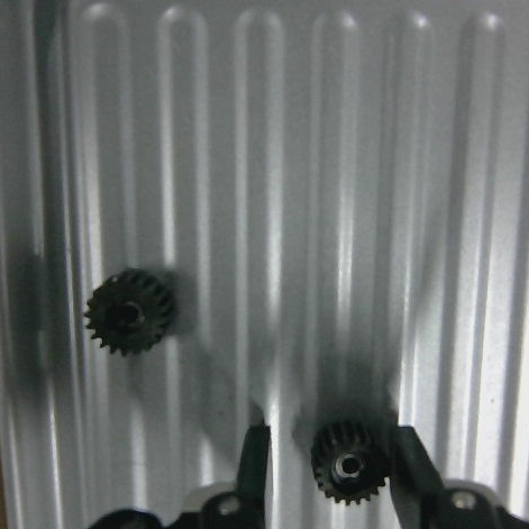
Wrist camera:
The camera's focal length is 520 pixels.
Which direction, right or left, would a robot push the bearing gear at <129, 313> to get it to the ribbed metal tray at <386, 193>?
Answer: Right.
If the fingers spread to 9mm, is the bearing gear too wide for them?
Answer: Yes.
Toward the bearing gear, does the ribbed metal tray at <386, 193> need to move up or down in the image?
Answer: Down.
